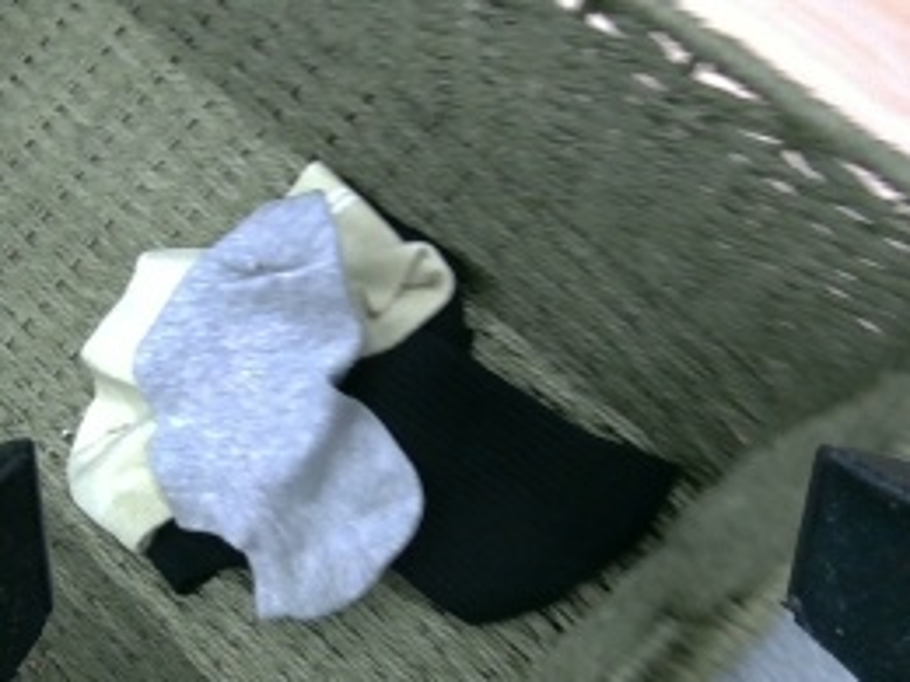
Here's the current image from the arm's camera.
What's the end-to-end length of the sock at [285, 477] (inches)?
It's 4.6 inches long.
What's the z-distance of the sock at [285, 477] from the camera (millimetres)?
About 225 millimetres.
